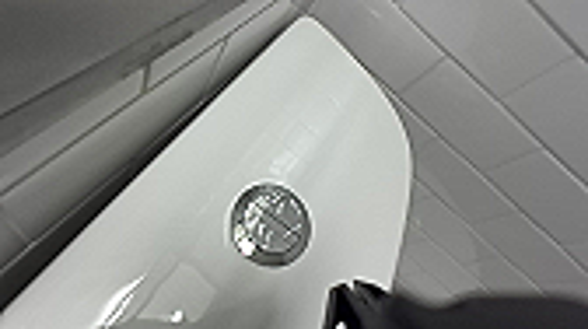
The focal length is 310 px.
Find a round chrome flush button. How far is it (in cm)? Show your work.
Location: (271, 225)
Edges: (232, 225), (309, 225)
Size in pixels = 309 - 232 = 77 px
True size ≈ 5.7 cm
Distance = focal length · true size / size in pixels = 310 · 5.7 / 77 = 22.9 cm
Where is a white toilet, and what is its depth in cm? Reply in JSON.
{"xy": [201, 253], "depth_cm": 19.3}
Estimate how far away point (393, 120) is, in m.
0.332
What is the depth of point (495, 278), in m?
0.539
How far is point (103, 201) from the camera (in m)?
0.242
